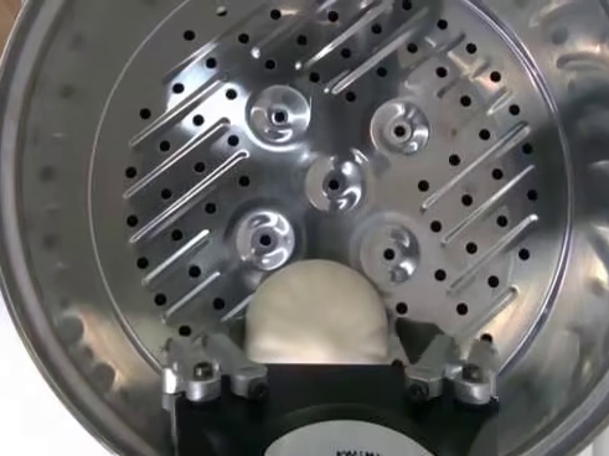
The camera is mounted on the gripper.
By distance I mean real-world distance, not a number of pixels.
1. How far is the spot at x=45, y=171 to the spot at x=304, y=316? Tell me briefly.
~14.7 centimeters
2. What's the distance to the perforated tray near x=213, y=161 from the camera position? Answer in a sentence.
The camera is 24.2 centimeters from the perforated tray near x=213, y=161.
3. Along the viewing direction, how far away is the spot at x=45, y=171? Tell me briefly.
About 19.1 centimeters.
4. Check: the spot at x=37, y=86 nearer than 7 centimeters to camera?
Nope.
